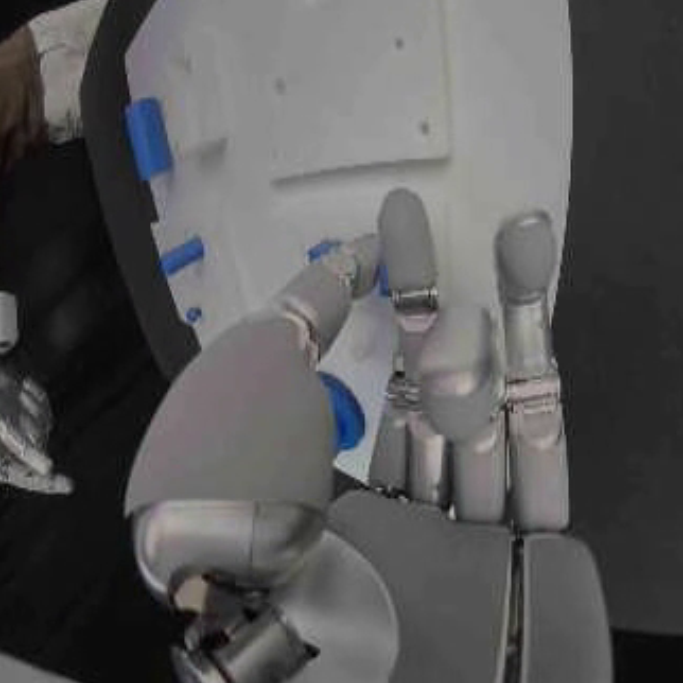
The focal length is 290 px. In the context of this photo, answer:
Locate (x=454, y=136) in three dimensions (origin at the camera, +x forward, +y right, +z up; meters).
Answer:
(0.102, 0.047, 0.069)

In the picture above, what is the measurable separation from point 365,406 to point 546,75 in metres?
0.192

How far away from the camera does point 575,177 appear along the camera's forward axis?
8.2cm

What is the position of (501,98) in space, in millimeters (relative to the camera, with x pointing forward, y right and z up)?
(84, 61, 75)

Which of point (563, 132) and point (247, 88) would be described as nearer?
point (563, 132)

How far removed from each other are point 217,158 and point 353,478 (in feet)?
0.909

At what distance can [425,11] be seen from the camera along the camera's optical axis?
0.258 ft

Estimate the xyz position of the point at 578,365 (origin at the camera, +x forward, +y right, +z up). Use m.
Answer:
(0.112, 0.117, -0.011)

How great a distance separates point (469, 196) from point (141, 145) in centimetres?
28.1

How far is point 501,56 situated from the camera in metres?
0.077

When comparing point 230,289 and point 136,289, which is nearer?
point 230,289

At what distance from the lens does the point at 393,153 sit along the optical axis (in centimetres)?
11.3

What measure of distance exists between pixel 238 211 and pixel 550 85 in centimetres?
20.5

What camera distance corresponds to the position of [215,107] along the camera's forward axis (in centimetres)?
16.5

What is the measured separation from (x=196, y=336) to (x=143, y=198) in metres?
0.181

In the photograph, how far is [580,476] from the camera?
0.438ft

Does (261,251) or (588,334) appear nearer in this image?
(588,334)

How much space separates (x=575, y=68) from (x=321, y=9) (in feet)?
0.368

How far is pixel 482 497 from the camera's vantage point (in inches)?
2.99

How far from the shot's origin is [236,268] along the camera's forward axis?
23.5 centimetres

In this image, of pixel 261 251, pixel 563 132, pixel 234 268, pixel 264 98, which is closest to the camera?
pixel 563 132

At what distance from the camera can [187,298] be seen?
1.007 ft

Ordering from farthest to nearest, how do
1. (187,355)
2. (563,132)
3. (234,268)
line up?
(187,355) > (234,268) > (563,132)
